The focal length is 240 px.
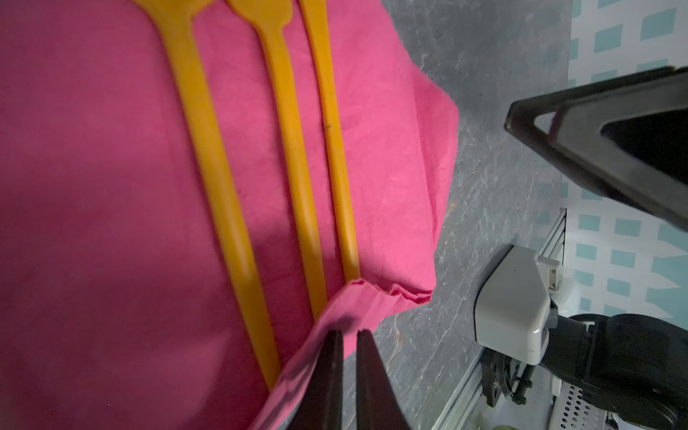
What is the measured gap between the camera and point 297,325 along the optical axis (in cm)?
10.1

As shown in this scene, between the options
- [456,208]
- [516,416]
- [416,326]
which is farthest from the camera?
[516,416]

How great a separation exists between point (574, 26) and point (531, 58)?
26.5cm

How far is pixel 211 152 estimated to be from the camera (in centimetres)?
7.0

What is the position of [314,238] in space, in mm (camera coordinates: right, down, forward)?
(-14, 12, 97)

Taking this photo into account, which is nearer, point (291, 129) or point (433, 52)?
point (291, 129)

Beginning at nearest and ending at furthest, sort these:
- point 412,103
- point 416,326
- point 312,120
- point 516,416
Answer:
1. point 312,120
2. point 412,103
3. point 416,326
4. point 516,416

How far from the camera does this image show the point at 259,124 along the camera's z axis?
82mm

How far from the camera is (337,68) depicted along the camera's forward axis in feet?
0.33

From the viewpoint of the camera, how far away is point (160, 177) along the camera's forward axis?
6.7 cm

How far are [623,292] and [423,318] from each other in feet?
1.89

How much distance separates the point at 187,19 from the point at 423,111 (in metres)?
0.11

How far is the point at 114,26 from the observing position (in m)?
0.06

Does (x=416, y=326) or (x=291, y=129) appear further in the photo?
(x=416, y=326)

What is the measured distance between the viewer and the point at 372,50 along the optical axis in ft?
0.36

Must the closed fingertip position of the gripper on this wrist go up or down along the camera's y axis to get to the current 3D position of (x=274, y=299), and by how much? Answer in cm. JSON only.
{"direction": "up", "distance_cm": 1.7}

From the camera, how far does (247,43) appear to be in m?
0.08

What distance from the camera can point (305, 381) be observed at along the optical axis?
98 millimetres

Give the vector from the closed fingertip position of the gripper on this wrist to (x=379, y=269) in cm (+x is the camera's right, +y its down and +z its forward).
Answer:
(1.7, -2.1, 3.2)

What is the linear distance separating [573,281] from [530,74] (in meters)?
0.40

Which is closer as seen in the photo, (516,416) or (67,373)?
(67,373)

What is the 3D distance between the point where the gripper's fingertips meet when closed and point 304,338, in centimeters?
2.1

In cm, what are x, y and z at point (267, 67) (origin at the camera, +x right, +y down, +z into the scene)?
(-2.8, -4.4, 8.1)

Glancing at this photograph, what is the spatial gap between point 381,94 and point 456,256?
0.457ft

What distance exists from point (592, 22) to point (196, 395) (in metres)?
0.65

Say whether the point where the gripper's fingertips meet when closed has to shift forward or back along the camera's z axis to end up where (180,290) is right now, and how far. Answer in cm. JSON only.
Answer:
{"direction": "back", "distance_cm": 2.2}

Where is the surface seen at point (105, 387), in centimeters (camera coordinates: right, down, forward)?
(-6.5, 4.4, 6.4)
